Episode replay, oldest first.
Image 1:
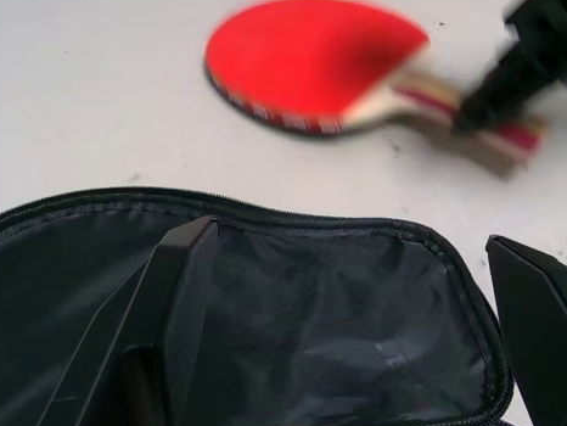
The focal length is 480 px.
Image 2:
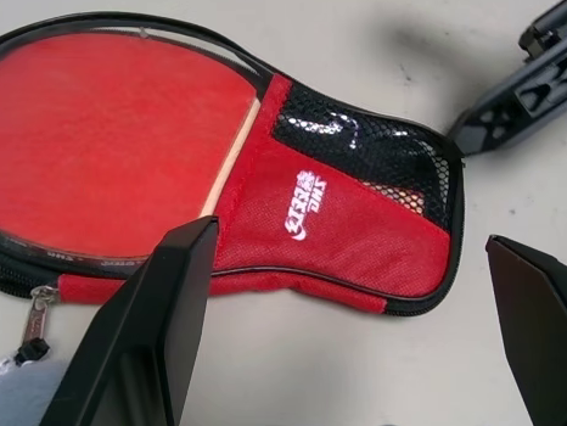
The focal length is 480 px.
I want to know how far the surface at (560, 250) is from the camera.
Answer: 0.280 meters
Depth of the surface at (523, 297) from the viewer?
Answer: 0.103 meters
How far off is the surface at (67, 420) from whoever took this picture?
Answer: 0.066 meters
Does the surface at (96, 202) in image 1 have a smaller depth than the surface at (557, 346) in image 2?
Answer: No
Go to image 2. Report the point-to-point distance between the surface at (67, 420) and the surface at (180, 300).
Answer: 0.030 meters
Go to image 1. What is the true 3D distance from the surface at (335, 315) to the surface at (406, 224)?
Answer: 0.067 meters
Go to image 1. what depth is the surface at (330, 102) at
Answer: 0.334 meters
